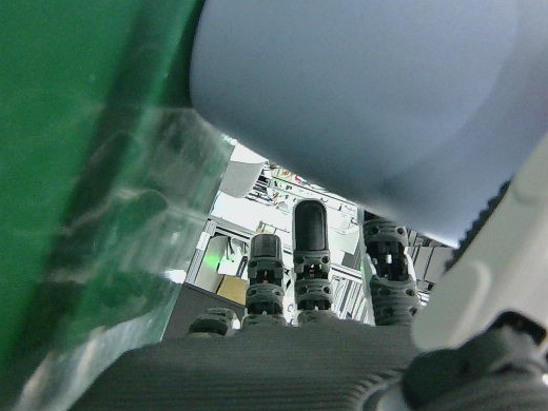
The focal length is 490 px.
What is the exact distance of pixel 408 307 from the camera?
0.209m

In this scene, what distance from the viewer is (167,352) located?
0.365ft

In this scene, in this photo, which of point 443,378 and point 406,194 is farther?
point 406,194

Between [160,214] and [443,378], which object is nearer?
[443,378]

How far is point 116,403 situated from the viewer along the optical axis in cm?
9.5

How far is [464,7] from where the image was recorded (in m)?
0.143

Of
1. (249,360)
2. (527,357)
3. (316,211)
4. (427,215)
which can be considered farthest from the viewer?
(316,211)

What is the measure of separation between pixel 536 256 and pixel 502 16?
90 mm

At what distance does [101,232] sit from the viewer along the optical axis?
144 millimetres

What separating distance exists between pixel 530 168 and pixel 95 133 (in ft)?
0.316

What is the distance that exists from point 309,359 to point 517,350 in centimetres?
4.4

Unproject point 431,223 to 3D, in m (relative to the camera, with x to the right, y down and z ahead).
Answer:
(0.052, 0.006, 0.160)

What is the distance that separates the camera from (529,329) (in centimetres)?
8.3

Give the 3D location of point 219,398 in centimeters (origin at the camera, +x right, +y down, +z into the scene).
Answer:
(-1.0, 3.7, 9.3)

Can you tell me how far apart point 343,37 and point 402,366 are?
0.094 m

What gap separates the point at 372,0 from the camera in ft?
0.480

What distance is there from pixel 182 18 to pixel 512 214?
10.6 centimetres

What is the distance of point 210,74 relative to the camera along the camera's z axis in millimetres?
161

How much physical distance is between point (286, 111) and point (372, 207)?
0.153 ft

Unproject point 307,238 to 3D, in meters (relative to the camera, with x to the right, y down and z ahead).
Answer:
(0.018, 0.018, 0.258)

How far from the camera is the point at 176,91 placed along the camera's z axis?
0.157 m

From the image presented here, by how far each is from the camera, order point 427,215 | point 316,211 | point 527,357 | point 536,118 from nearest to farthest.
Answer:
point 527,357 < point 536,118 < point 427,215 < point 316,211
